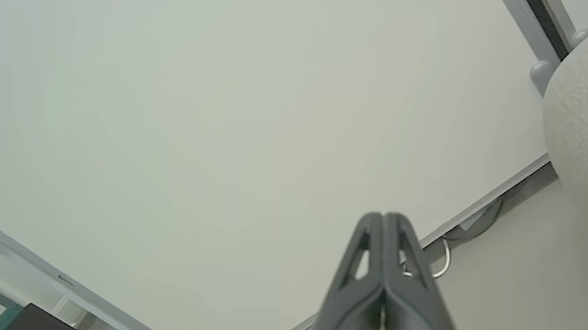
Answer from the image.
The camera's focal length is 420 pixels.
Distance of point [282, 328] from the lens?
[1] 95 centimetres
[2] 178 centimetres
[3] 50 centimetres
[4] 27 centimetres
1
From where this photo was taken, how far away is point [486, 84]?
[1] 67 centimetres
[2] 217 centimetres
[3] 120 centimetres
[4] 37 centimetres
1
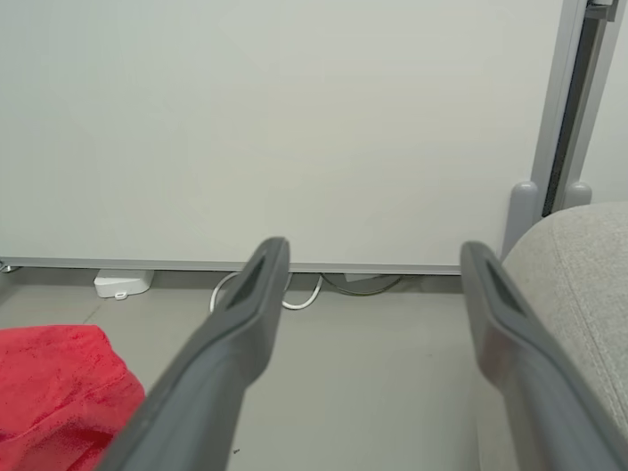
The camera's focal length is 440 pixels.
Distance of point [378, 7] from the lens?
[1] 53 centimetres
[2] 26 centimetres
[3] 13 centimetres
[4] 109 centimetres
1
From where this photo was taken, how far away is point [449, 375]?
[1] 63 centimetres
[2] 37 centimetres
1
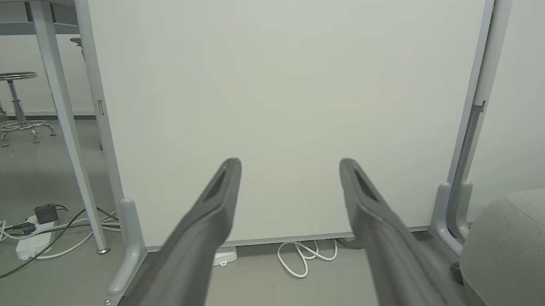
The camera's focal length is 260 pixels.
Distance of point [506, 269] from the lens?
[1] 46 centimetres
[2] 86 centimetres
1
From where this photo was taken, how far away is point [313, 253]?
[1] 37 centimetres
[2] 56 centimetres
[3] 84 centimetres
3
